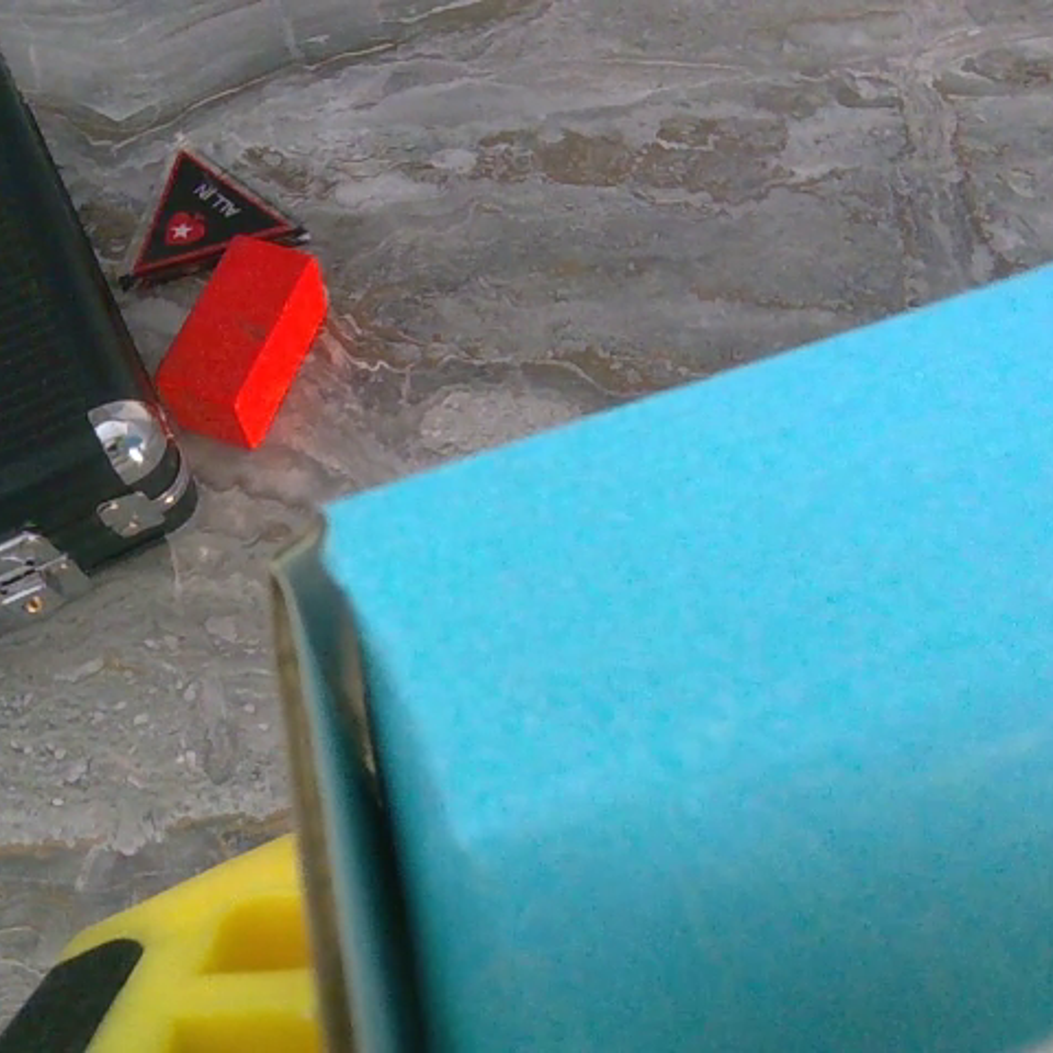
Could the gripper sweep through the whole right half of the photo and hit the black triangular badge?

No.

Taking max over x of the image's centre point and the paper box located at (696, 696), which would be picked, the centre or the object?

The object.

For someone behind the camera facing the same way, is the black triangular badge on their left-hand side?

Yes.

